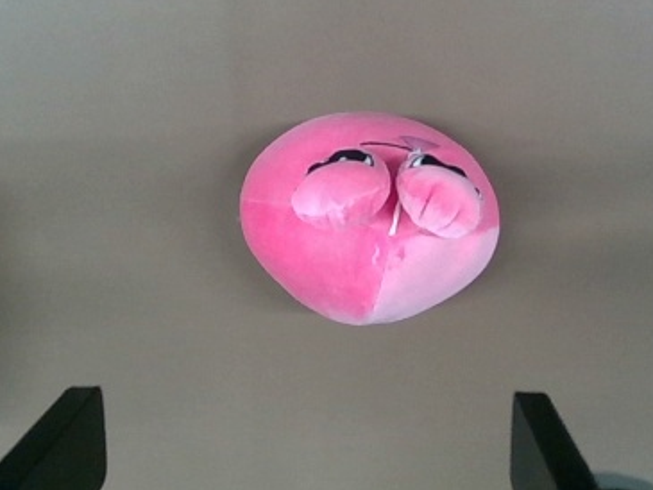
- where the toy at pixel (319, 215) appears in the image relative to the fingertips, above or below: Above.
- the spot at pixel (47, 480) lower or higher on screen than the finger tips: Lower.
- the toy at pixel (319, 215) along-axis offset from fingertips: 22.7 centimeters.
